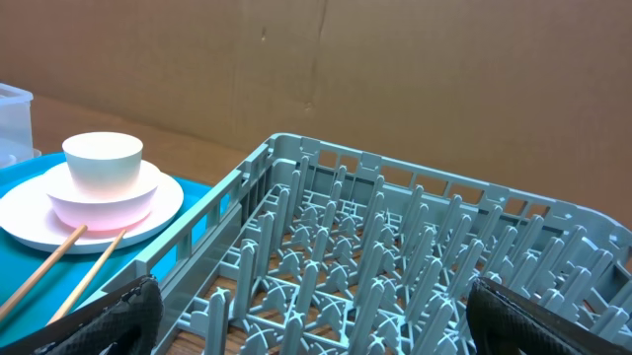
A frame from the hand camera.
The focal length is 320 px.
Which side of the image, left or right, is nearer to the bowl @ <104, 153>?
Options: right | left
left
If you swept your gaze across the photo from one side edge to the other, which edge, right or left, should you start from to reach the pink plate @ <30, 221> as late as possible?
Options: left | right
right
